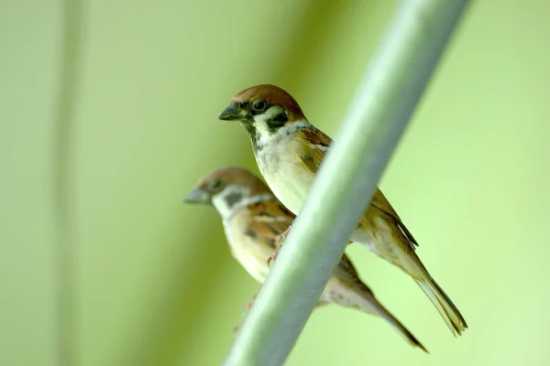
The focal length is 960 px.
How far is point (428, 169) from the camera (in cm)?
54.9
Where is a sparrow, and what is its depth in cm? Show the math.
Pixel: (299, 170)
Opposite edges: (235, 95), (466, 324)
Size in the image = sqrt((466 - 235)^2 + (324 - 95)^2) = 325 px
Actual size: about 13.0 cm
Depth = focal length * actual size / size in the image = 960 * 13.0 / 325 = 38.4 cm
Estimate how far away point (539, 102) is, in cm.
51.4
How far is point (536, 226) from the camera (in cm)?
50.9
